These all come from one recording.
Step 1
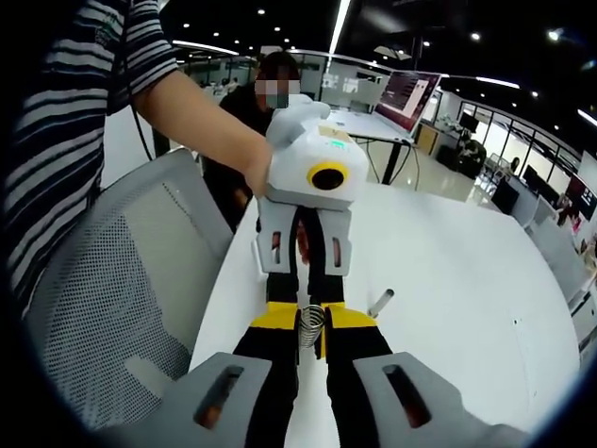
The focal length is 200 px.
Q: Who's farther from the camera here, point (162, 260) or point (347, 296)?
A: point (347, 296)
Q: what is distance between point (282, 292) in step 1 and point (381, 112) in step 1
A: 0.795 meters
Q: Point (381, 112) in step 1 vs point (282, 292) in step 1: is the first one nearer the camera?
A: no
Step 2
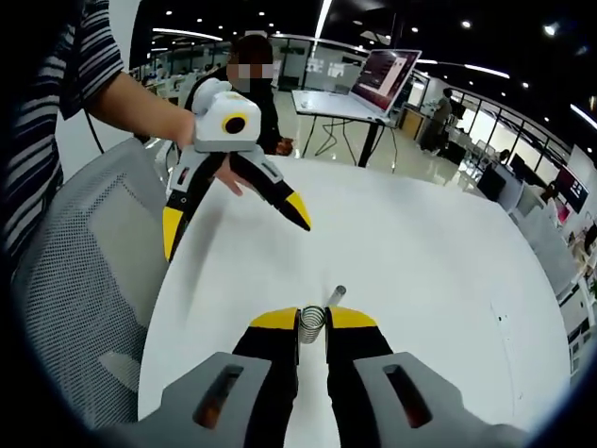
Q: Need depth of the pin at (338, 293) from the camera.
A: 0.191 meters
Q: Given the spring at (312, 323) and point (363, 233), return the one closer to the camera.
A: the spring at (312, 323)
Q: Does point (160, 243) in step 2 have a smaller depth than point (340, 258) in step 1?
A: no
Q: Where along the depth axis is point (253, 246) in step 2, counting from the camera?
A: 0.293 meters
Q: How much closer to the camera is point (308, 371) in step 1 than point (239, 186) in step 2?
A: 0.218 meters
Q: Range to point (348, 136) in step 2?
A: 2.879 meters
